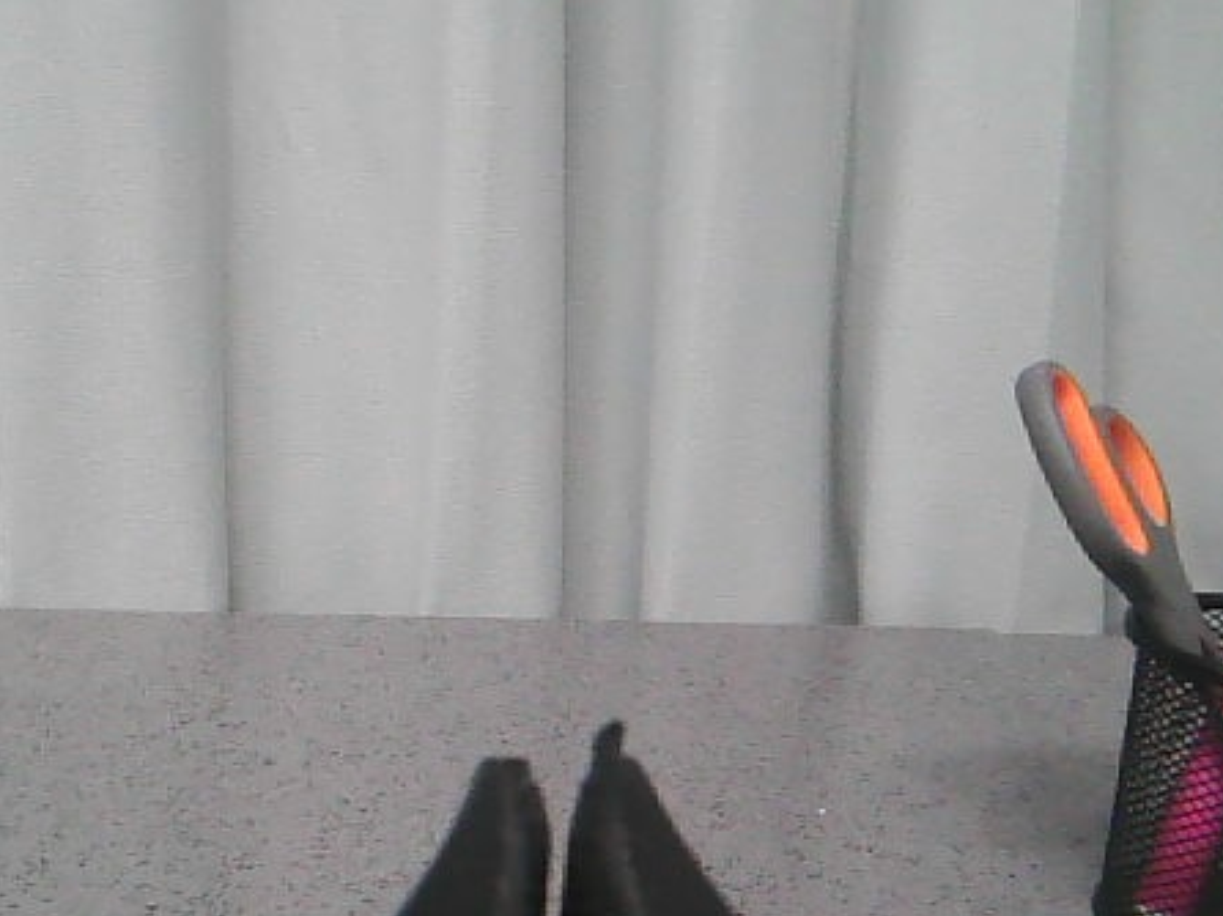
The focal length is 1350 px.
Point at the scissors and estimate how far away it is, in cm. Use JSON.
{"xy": [1095, 456], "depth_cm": 41.0}
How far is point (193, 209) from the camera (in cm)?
59.0
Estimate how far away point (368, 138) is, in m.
0.605
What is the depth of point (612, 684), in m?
0.579
